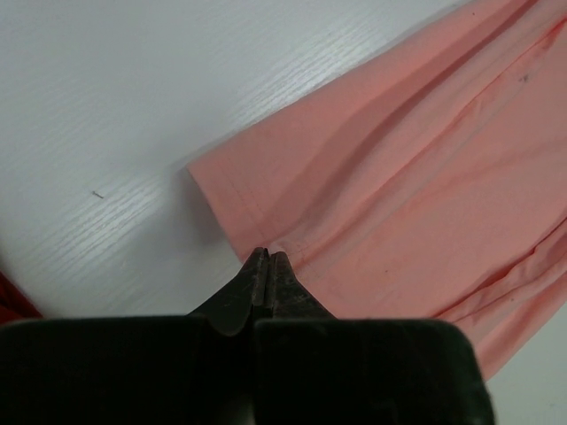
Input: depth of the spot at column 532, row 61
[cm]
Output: 26.9 cm
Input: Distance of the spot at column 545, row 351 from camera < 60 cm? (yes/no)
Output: yes
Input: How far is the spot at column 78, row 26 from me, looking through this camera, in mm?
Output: 181 mm
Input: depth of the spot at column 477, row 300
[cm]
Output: 27.8 cm
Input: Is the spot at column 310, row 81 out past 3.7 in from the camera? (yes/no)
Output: yes
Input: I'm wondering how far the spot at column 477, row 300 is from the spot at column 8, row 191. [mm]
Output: 327 mm
